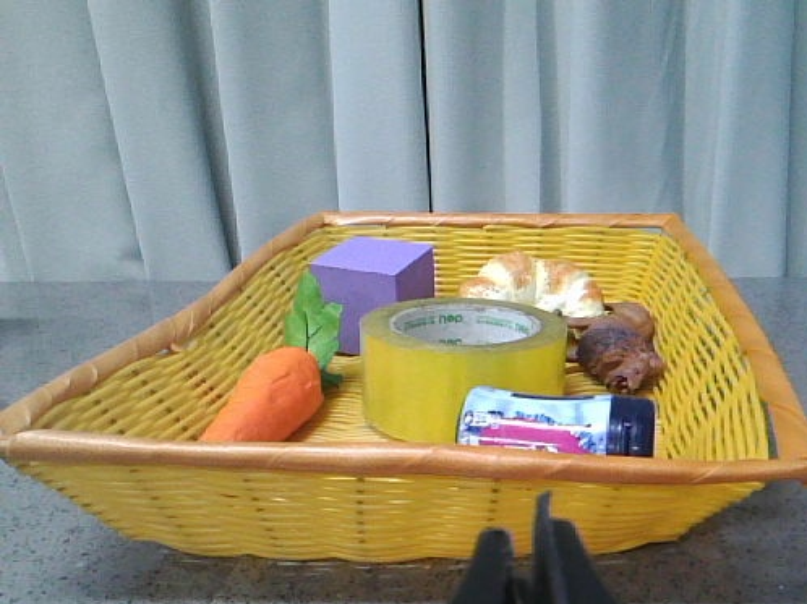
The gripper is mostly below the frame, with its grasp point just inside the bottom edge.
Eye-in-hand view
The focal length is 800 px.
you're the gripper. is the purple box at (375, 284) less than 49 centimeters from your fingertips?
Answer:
Yes.
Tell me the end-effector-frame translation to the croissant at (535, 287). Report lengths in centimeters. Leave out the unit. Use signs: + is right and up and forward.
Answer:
0.8, -6.0, 40.2
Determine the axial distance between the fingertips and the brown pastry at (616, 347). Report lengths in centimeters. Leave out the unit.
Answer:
33.3
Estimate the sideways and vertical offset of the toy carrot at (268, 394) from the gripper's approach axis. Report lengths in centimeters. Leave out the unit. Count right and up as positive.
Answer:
-12.4, -7.6
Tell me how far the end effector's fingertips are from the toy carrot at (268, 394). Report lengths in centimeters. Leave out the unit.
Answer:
29.7
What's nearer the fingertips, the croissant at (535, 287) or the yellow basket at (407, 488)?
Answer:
yellow basket
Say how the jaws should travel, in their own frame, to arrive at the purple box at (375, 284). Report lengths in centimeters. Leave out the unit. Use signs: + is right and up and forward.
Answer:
-9.1, -5.1, 37.7
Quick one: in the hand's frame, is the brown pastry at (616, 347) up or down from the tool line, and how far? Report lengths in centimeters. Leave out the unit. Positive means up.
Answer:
-7.7
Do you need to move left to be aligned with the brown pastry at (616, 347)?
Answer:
No.
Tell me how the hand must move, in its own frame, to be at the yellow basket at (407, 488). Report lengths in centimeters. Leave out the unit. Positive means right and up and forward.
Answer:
-3.9, -5.9, 13.6
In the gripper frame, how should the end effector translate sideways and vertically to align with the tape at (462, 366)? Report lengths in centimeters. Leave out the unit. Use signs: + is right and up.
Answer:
-2.9, -6.0
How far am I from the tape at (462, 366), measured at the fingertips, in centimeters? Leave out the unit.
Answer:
26.5
